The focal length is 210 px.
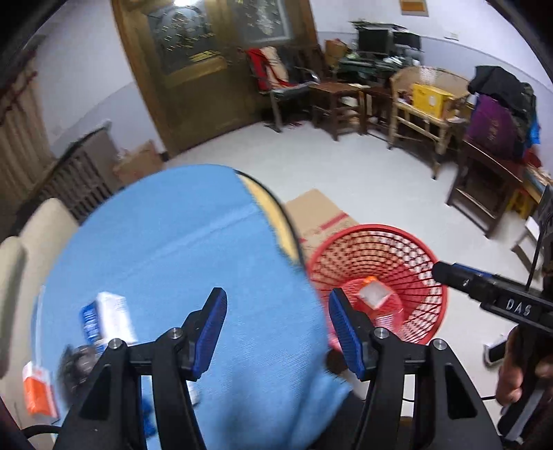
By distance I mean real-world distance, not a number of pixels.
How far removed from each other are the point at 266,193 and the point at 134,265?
305mm

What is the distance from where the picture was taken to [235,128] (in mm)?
2402

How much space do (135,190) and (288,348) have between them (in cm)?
66.3

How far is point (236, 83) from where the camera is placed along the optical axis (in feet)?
6.470

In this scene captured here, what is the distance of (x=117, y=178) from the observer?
5.588ft

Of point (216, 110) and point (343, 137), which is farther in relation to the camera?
point (216, 110)

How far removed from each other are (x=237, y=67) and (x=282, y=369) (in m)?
2.688

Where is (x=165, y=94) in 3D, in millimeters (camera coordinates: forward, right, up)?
(1734, -1224, 1596)

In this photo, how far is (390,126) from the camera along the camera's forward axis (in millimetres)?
1420

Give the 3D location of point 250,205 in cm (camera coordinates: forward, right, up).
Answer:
(39.5, -4.6, 6.1)

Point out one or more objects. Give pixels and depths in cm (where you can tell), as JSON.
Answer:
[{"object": "red basket", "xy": [378, 273], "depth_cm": 41.5}, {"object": "orange packet", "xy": [38, 391]}, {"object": "tabletop", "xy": [193, 242], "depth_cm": 36.5}]

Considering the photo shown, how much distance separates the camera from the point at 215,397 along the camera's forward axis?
0.195 metres

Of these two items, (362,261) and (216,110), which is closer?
(362,261)

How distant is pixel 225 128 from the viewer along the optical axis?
7.689 feet

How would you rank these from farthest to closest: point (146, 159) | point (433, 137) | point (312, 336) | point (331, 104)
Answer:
1. point (146, 159)
2. point (331, 104)
3. point (433, 137)
4. point (312, 336)

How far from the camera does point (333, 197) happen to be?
4.186 feet

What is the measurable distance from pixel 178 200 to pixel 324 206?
39.6 centimetres

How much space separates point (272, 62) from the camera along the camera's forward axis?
1772 millimetres
